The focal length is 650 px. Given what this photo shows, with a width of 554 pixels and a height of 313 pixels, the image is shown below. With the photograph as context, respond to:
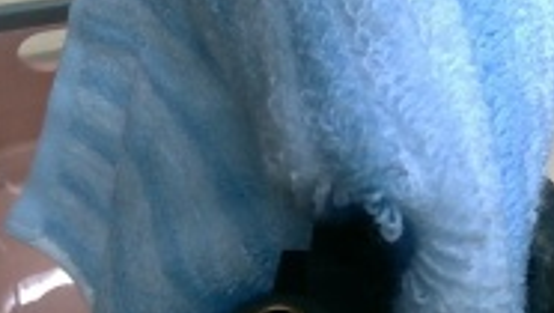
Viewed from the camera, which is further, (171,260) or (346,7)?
(171,260)

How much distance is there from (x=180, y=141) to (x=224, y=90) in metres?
0.015

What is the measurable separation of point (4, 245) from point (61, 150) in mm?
206

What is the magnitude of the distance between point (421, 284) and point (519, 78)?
0.029m

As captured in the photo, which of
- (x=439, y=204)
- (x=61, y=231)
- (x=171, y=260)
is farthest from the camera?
(x=61, y=231)

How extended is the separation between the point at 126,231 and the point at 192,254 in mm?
16

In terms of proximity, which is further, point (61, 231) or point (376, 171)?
point (61, 231)

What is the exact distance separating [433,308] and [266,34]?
40 mm

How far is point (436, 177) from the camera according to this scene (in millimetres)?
76

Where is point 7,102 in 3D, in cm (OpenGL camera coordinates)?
(-11.8, 2.4, -31.0)

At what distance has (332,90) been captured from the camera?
3.12 inches

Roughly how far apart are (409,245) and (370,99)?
1.9 centimetres

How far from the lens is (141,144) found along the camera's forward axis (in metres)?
0.114

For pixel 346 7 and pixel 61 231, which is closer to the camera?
pixel 346 7

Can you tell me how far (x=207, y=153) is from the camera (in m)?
0.102

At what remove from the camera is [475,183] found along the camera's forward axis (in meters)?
0.075

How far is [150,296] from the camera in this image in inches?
4.46

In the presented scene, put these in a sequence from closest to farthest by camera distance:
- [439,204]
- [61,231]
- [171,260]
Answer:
[439,204] < [171,260] < [61,231]

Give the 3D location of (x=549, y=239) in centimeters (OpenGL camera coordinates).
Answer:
(3.5, -1.1, -7.9)

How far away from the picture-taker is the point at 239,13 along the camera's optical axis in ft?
0.282

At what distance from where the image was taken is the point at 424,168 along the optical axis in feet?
0.249

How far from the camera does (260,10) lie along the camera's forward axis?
83 millimetres

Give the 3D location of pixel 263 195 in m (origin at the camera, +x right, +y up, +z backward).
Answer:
(-0.002, -0.006, -0.098)
